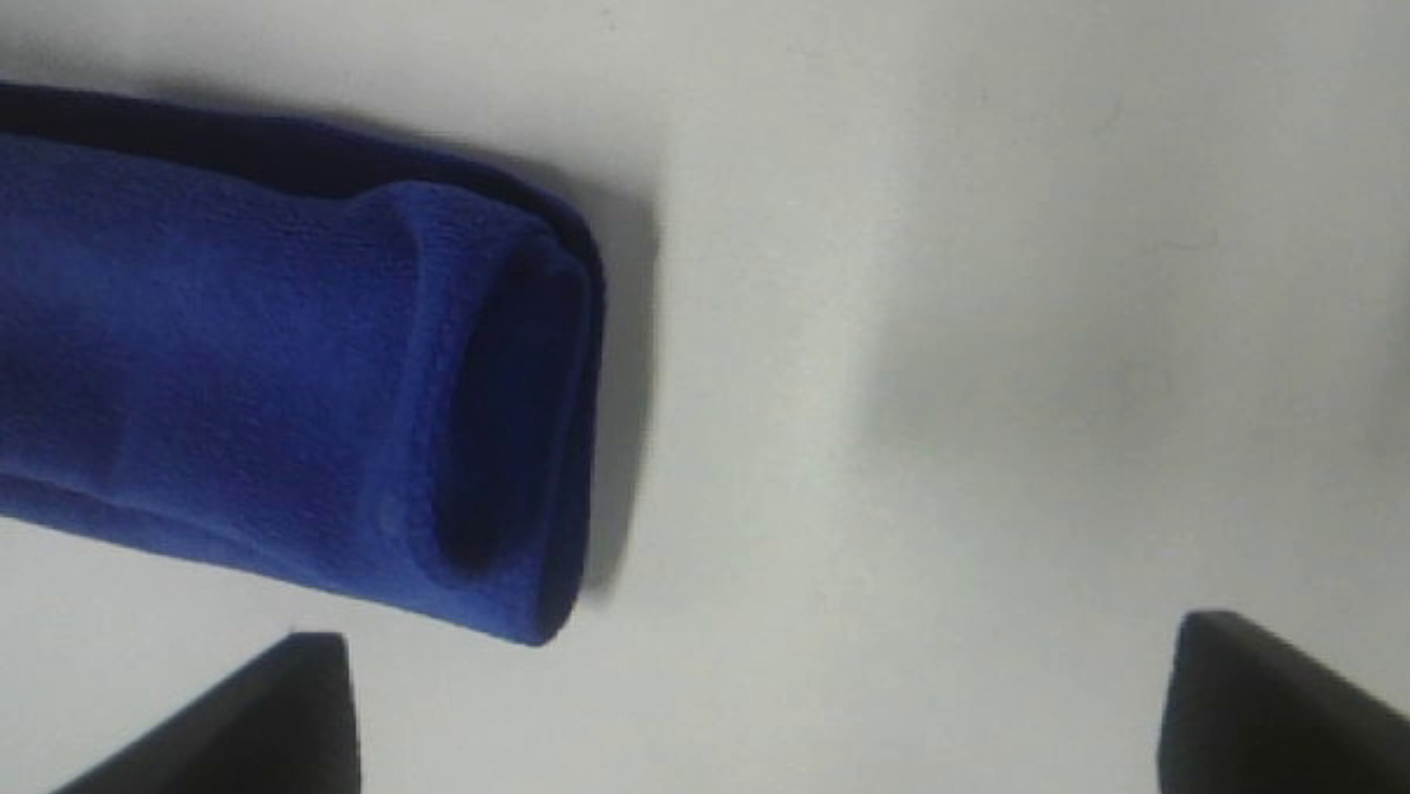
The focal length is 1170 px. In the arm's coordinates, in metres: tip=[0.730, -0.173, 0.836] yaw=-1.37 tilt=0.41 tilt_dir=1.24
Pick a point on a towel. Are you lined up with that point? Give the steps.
Towel: at (258, 420)
Where the gripper would land: (914, 514)
Error right in the image ≈ -0.104 m
Error up in the image ≈ 0.015 m
Image right, in the arm's axes = (cos(yaw), sin(yaw)) = (cos(-1.37), sin(-1.37)) = (0.199, -0.980)
Image up, in the arm's axes = (-sin(yaw), cos(yaw)) = (0.980, 0.199)
Move = error right × image right + error up × image up = -0.104 × (0.199, -0.980) + 0.015 × (0.980, 0.199) = (-0.006, 0.105) m
Target = tip + move = (0.730, -0.173) + (-0.006, 0.105) = (0.724, -0.068) m
Length of the move = √((-0.006)² + 0.105²) = 0.105 m
Lined up (within 0.02 m)? 0.105 ≥ 0.02, so no
